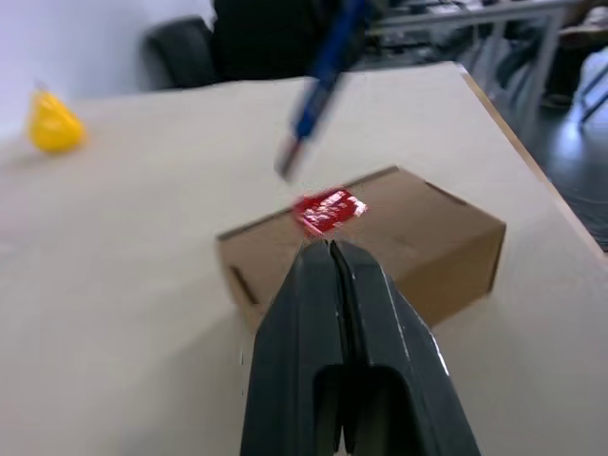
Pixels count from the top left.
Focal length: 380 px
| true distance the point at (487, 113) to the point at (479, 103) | 4.4 cm |
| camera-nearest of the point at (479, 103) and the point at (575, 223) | The point at (575, 223) |
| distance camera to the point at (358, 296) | 6.7 cm |
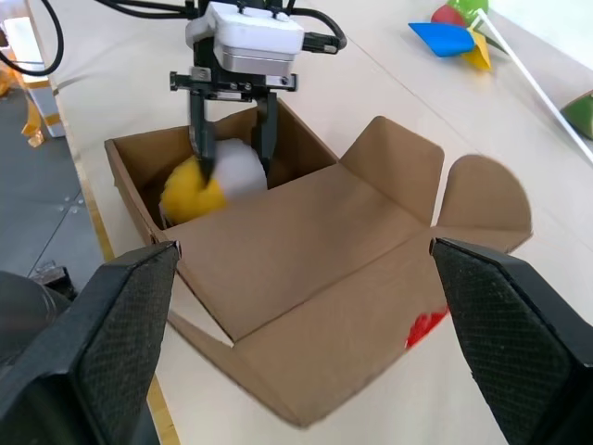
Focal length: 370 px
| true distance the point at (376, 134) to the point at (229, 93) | 11.8 cm |
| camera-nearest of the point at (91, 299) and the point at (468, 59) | The point at (91, 299) |
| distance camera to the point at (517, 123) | 48.9 cm |
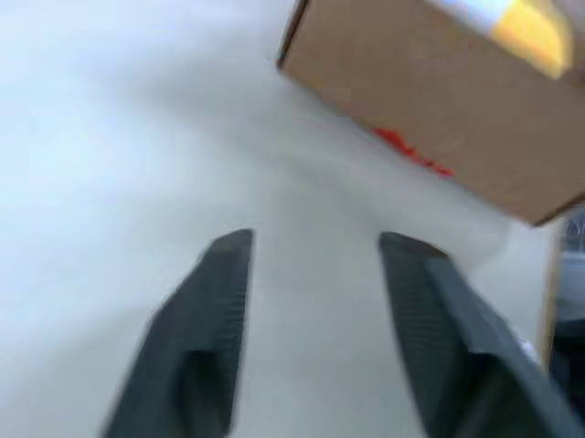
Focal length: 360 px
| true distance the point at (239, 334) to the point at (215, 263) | 1.6 cm |
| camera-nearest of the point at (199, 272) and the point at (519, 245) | The point at (199, 272) |
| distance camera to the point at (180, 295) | 7.1 cm |
